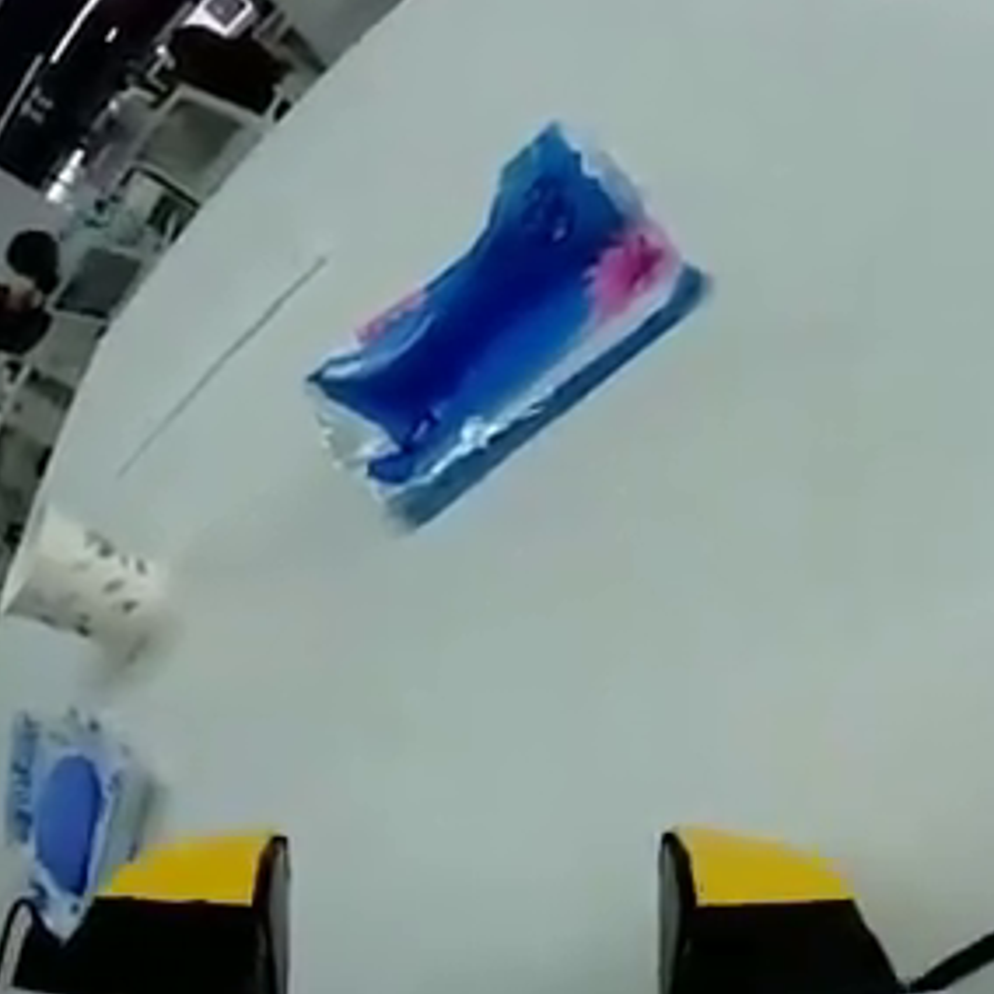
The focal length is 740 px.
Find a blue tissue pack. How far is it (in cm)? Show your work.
Location: (572, 281)
Edges: (338, 453), (639, 202)
Apparent size = sqrt((639 - 338)**2 + (453 - 202)**2) = 392 px
True size ~ 13.4 cm
Distance = focal length * true size / apparent size = 740 * 13.4 / 392 = 25.3 cm
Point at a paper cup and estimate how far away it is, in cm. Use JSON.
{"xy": [75, 582], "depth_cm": 35.1}
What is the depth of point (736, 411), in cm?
17.4
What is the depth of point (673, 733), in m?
0.149
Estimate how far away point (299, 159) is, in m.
0.686
